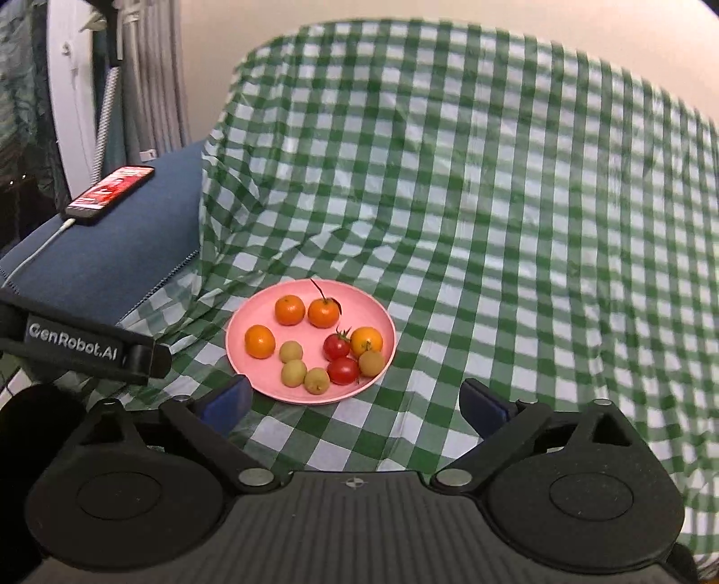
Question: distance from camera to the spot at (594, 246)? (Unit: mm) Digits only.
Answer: 492

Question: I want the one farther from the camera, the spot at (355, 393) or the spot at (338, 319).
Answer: spot at (338, 319)

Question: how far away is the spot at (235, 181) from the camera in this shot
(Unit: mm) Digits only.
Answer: 532

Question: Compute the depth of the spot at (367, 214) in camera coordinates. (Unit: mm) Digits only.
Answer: 622

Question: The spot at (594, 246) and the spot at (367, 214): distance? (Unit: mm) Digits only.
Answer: 436

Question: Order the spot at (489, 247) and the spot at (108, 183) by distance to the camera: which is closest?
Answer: spot at (108, 183)

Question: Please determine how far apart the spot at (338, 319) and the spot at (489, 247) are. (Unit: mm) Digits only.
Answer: 313

